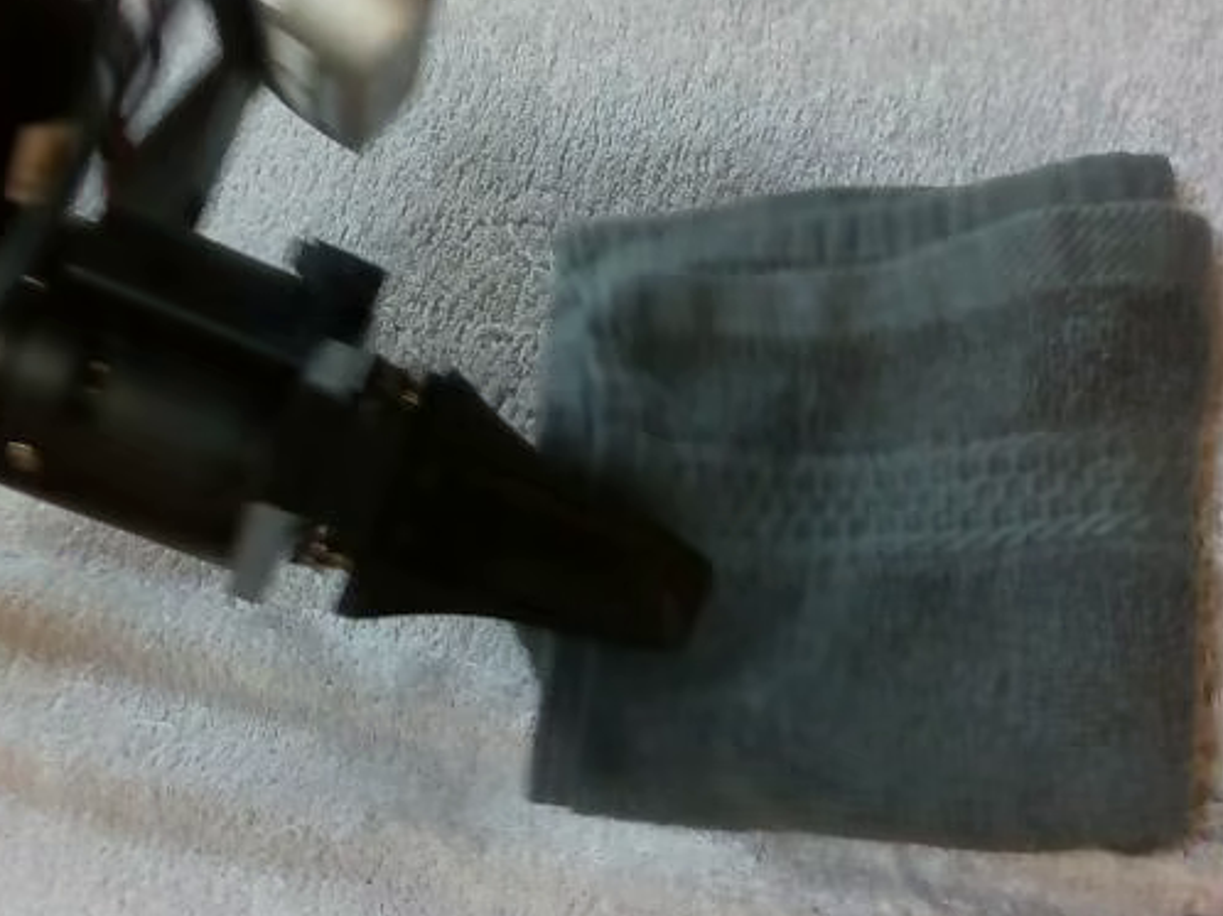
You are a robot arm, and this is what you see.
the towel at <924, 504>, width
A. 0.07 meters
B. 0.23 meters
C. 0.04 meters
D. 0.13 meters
D
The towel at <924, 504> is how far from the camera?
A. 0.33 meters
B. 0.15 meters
A
